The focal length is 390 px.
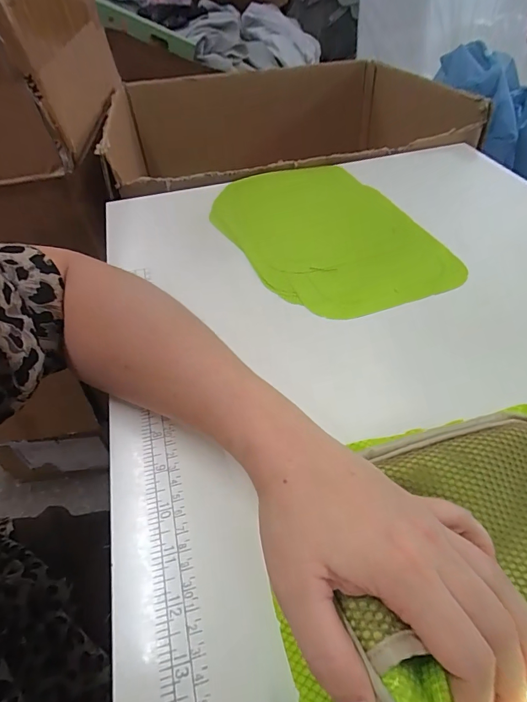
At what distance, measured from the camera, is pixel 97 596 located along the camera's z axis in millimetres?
349

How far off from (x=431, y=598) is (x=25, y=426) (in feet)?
2.811

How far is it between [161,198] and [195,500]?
1.402 ft

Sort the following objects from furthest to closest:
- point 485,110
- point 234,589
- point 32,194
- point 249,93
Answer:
point 249,93, point 485,110, point 32,194, point 234,589

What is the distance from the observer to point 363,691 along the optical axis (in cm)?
14.3

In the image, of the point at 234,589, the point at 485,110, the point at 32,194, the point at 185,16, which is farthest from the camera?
the point at 185,16

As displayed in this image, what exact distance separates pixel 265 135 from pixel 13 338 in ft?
3.670

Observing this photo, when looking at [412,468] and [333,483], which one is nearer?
[333,483]

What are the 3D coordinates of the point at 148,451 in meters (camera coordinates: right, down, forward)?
(-0.080, 0.070, 0.269)

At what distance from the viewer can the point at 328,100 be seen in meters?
1.047

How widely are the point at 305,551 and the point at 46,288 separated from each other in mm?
222

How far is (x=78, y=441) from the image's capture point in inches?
36.85

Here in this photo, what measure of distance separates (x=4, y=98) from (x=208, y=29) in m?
1.856

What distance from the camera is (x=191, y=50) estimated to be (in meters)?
1.564

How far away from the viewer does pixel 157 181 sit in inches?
21.35

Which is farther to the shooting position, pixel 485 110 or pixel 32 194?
pixel 485 110

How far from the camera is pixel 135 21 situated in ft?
4.649

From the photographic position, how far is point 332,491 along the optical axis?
0.177m

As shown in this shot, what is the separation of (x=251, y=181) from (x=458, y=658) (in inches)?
21.51

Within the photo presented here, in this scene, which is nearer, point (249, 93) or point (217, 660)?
point (217, 660)

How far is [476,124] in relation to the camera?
1.989 ft

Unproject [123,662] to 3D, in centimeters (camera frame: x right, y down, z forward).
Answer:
(-7.0, 15.4, 19.2)

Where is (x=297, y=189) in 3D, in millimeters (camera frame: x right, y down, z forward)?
(47, -225, 538)
